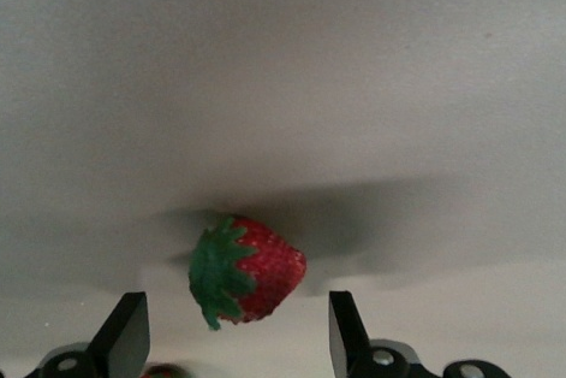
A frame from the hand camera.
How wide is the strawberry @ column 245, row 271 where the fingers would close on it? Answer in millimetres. 32
